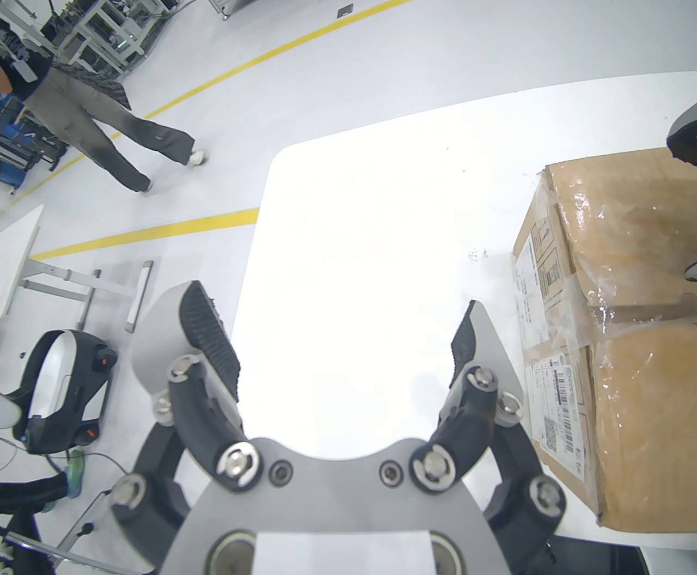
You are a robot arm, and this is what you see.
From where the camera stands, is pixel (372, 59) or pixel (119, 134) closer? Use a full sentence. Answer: Between pixel (372, 59) and pixel (119, 134), the one that comes first in depth is pixel (372, 59).
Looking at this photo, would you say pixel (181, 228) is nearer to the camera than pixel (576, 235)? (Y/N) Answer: N.
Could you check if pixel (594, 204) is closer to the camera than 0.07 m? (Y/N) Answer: N.
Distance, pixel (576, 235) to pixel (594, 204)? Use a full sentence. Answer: Going straight from pixel (576, 235) to pixel (594, 204) covers 0.03 m.
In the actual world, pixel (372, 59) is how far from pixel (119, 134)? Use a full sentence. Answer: The real-world distance between pixel (372, 59) and pixel (119, 134) is approximately 2.89 m.
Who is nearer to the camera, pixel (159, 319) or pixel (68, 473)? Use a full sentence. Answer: Of pixel (159, 319) and pixel (68, 473), the lower depth value goes to pixel (159, 319).
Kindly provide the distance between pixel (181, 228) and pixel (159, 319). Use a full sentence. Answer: The 3D distance between pixel (181, 228) and pixel (159, 319) comes to 1.90 m.
